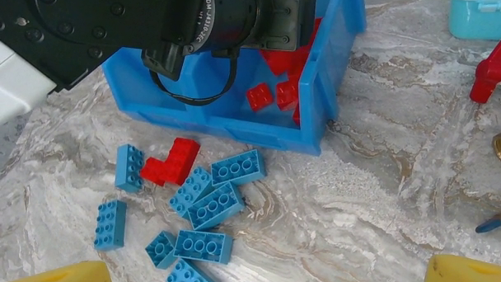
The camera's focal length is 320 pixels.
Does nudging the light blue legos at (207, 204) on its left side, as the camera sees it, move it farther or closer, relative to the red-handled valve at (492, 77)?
Closer.
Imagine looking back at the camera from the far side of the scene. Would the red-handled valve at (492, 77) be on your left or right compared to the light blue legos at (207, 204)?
Left.
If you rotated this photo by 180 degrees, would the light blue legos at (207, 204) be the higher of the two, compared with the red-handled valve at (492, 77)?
Yes.
